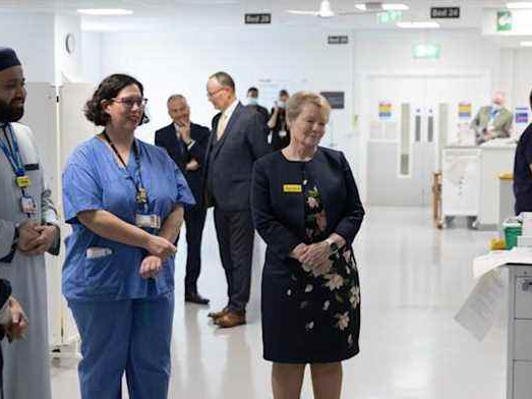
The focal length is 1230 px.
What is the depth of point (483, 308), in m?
4.95
